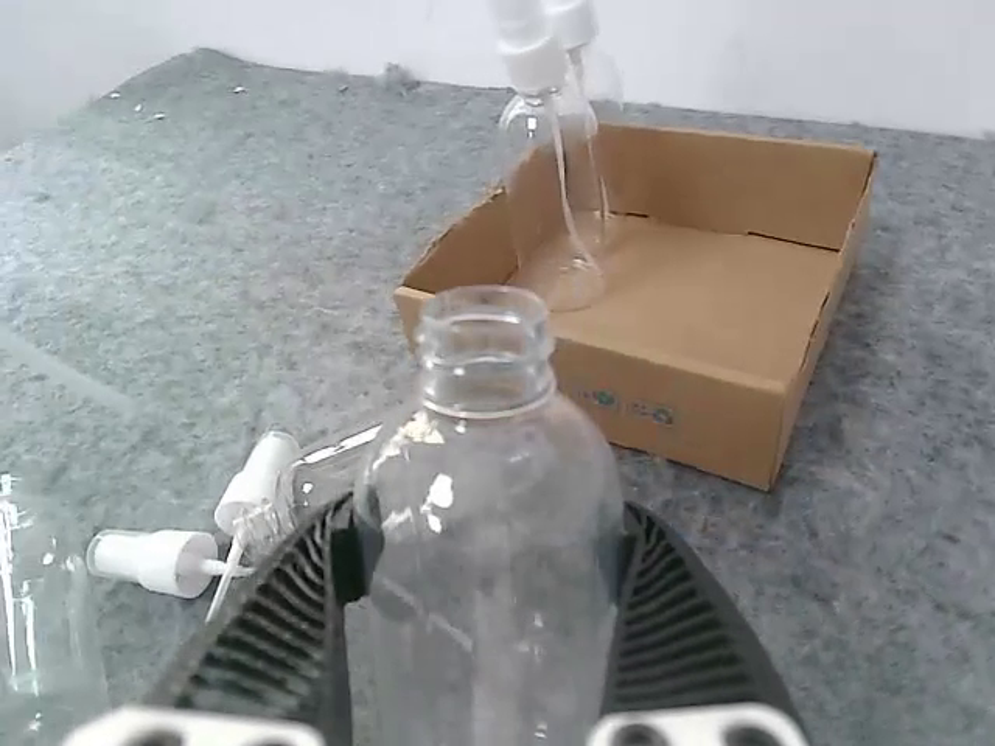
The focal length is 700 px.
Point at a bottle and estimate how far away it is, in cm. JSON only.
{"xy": [488, 498], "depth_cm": 11.3}
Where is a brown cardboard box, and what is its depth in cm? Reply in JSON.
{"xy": [737, 229], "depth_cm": 35.5}
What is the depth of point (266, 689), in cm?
8.1
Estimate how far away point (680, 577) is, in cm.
10.2
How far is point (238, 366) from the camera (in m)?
0.344
